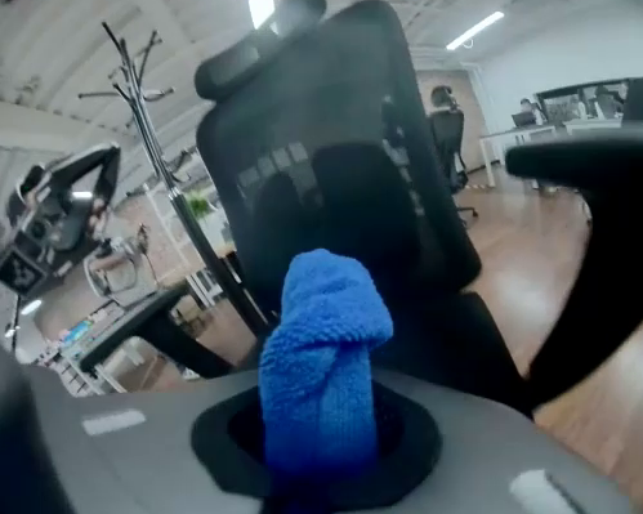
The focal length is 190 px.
Of the two, the point at (343,222) and the point at (153,151), the farther is the point at (153,151).
The scene depth at the point at (420,173) is 10 inches.
Seen from the camera, the point at (459,170) lies at a depth of 53 inches.
For the point at (387,141) versus the point at (166,387), the deeper object is the point at (166,387).
The vector from the point at (304,94) to the point at (166,387) has a length of 81 inches.
The z-distance from the camera to the point at (304,94) is 11 inches.
